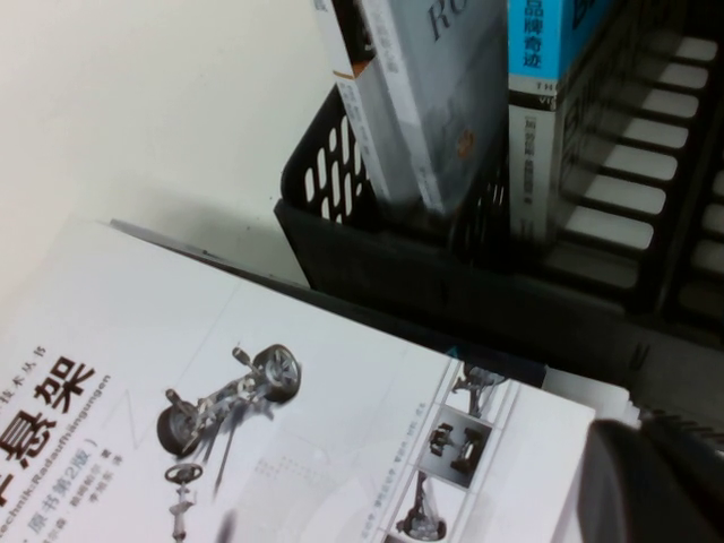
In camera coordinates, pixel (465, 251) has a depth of 30 cm.
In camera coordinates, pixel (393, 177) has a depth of 36 cm.
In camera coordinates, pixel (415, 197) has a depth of 39 cm.
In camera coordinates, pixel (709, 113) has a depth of 40 cm.
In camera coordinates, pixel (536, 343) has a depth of 30 cm.
